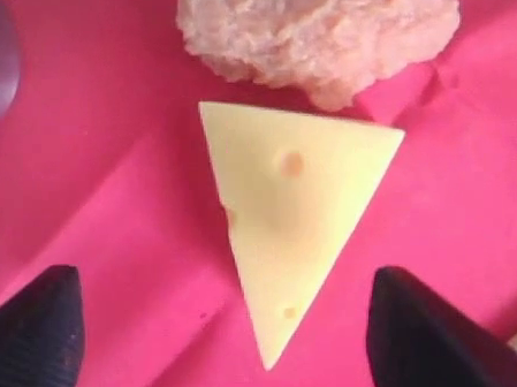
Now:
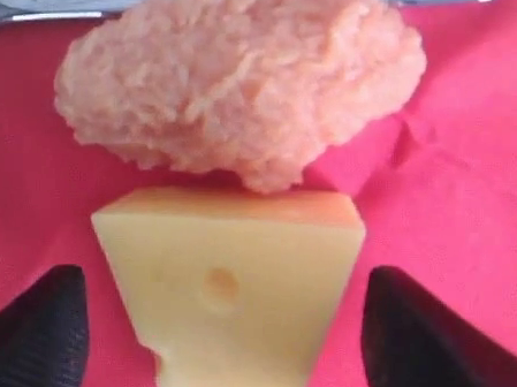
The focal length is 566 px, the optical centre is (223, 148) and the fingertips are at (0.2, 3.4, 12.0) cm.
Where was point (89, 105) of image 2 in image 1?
[205, 22]
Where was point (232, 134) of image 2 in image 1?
[310, 55]
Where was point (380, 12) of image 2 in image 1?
out of view
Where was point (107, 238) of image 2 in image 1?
[210, 119]
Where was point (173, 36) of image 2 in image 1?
out of view
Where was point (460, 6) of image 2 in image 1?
out of view
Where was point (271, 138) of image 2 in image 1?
[339, 62]
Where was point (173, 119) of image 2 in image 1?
[268, 39]
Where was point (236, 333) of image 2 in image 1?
[296, 202]
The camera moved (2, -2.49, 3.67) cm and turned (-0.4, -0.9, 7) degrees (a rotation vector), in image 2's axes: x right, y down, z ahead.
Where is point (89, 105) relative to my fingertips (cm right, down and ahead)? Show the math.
In image 1: (205, 22)
Lens distortion: small
Without the rotation = (205, 22) rotated by (0.4, 0.9, -7) degrees = (198, 21)
Parallax in x = 198 - 89 = 109 px
Pixels from centre = 198 - 223 = -25 px
Depth = (focal length × move right - pixels from centre × move ahead) / parallax = (566 × 2 - (-25) × 3.67) / 109 = (1132 - (-91.75)) / 109 = 1223.75 / 109 = 11.2 cm
Right of the camera = (x - centre x) × depth / focal length = (89 - 223) × 11.2 / 566 = -2.7 cm
Down from the camera = (y - centre y) × depth / focal length = (105 - 148) × 11.2 / 566 = -0.9 cm
Offset = (right, down, depth) - fingertips = (-2.7, -0.9, 11.2) - (0.2, 3.4, 12.0) = (-2.9, -4.3, -0.8) cm
Between the fingers? no
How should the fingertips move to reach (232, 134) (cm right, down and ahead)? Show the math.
In image 1: (310, 55)
Lens distortion: small
Without the rotation = (310, 55) rotated by (0.4, 0.9, -7) degrees = (307, 40)
Parallax in y = 40 - 134 = -94 px
Pixels from centre = 40 - 148 = -108 px
Depth = (focal length × move down - pixels from centre × move ahead) / parallax = (566 × (-2.49) - (-108) × 3.67) / (-94) = (-1409.34 - (-396.36)) / (-94) = -1012.98 / (-94) = 10.8 cm
Right of the camera = (x - centre x) × depth / focal length = (232 - 223) × 10.8 / 566 = 0.2 cm
Down from the camera = (y - centre y) × depth / focal length = (134 - 148) × 10.8 / 566 = -0.3 cm
Offset = (right, down, depth) - fingertips = (0.2, -0.3, 10.8) - (0.2, 3.4, 12.0) = (0.0, -3.7, -1.2) cm
Between the fingers? no
